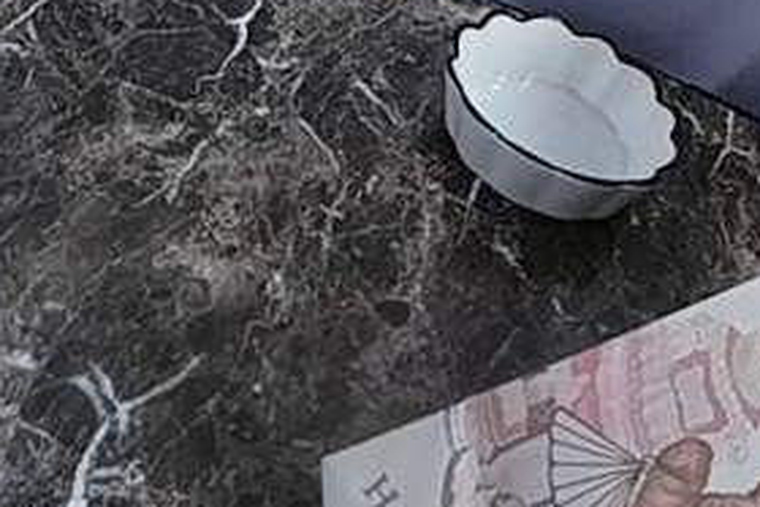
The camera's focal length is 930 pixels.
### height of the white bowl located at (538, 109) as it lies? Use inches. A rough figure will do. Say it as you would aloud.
Two inches.

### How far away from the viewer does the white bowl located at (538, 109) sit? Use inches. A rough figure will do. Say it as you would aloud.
Twenty inches.

